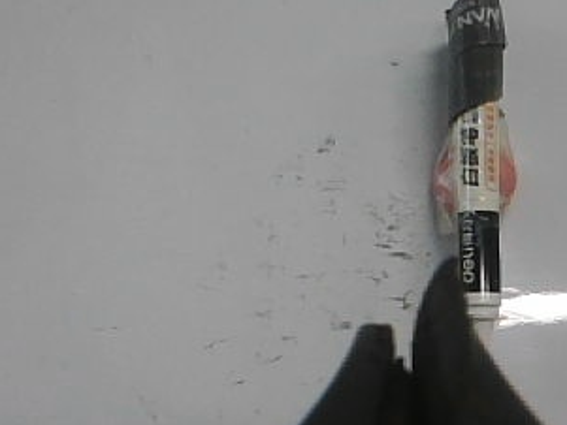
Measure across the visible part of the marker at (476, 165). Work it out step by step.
Real span ≈ 2.7 cm
Endpoints: (437, 162), (512, 168)
Apparent span = √((512 - 437)² + (168 - 162)²) = 75 px
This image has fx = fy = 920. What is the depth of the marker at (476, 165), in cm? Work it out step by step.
Depth = focal length × real span / apparent span = 920 × 2.7 / 75 = 33.1 cm
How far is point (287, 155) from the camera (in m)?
0.346
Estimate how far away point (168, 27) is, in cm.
35.6
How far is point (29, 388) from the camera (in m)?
0.331
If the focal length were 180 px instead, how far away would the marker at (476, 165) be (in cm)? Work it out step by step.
Depth = focal length × real span / apparent span = 180 × 2.7 / 75 = 6.5 cm
